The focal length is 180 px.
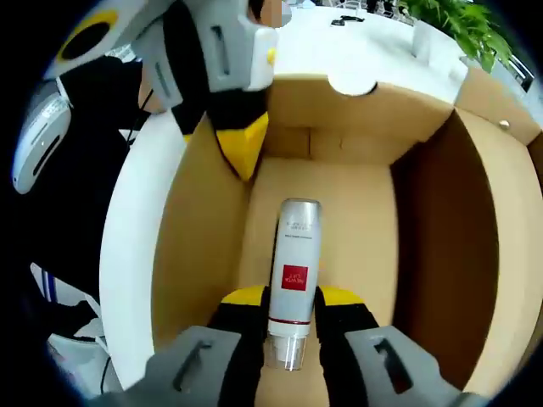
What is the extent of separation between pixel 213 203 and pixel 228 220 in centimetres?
2.4

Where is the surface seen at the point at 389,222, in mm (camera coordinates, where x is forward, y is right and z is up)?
(136, 92, -13)

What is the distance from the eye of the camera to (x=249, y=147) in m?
0.098

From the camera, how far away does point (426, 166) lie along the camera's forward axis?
0.111m

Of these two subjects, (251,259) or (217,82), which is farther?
(251,259)

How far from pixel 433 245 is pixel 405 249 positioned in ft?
0.098

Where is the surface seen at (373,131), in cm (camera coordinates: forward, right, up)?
(11.2, 6.7, 5.7)

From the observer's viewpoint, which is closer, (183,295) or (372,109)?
(183,295)

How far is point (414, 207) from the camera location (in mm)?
130

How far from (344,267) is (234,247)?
8.7cm

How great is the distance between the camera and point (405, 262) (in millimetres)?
122

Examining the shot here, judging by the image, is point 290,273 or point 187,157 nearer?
point 187,157

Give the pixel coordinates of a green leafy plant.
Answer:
[462,25]

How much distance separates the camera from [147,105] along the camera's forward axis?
19.5 cm

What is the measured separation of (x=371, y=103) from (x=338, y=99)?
2.1cm

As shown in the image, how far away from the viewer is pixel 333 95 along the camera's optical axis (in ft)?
0.292

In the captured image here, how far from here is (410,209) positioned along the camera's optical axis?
13.5cm

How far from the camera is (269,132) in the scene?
0.418 ft
